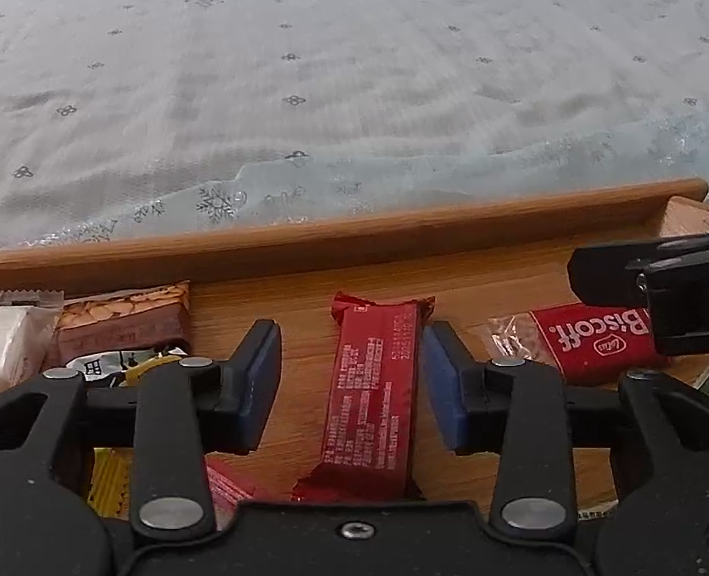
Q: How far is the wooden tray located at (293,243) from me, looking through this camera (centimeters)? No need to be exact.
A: 24 cm
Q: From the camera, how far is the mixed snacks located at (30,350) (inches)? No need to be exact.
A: 7 in
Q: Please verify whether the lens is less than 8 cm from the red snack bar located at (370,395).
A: nope
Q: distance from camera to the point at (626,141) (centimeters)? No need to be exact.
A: 32 cm
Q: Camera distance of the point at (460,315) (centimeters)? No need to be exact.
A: 23 cm
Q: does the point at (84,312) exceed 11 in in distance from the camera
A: nope
